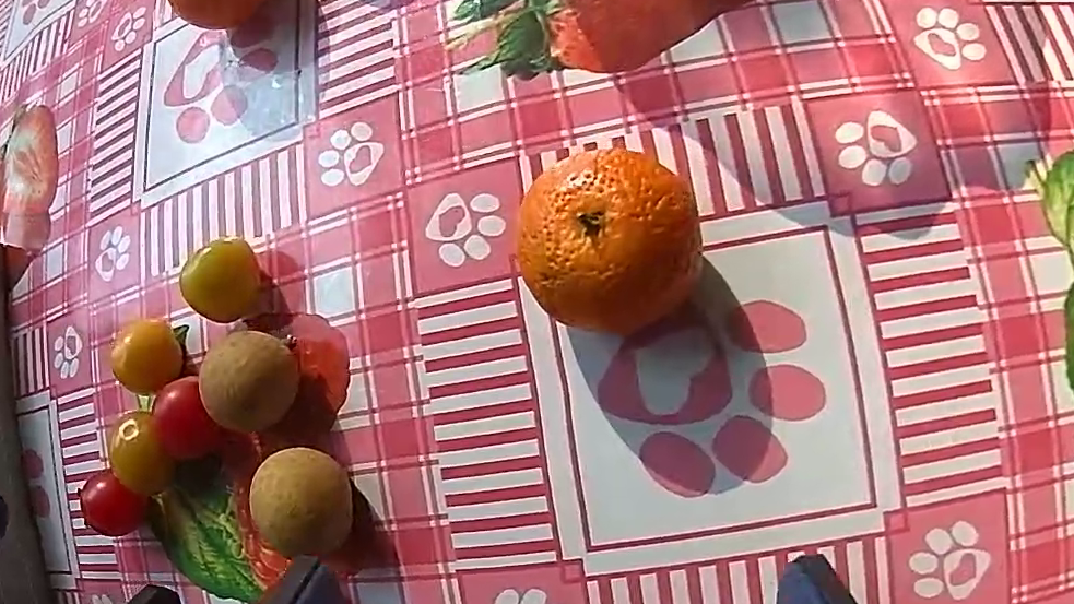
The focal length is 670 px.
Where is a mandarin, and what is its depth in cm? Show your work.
Position in the image: (606, 224)
Edges: (518, 240), (700, 240)
Size in pixels = 700 − 518 = 182 px
Actual size ≈ 3.4 cm
Distance = focal length × actual size ÷ size in pixels = 670 × 3.4 ÷ 182 = 12.5 cm
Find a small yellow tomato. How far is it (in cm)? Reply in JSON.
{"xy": [145, 352], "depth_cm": 15.9}
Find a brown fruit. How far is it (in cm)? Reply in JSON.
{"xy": [248, 377], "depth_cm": 14.3}
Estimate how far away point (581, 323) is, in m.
0.127
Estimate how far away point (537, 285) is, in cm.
12.5
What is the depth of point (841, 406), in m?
0.133
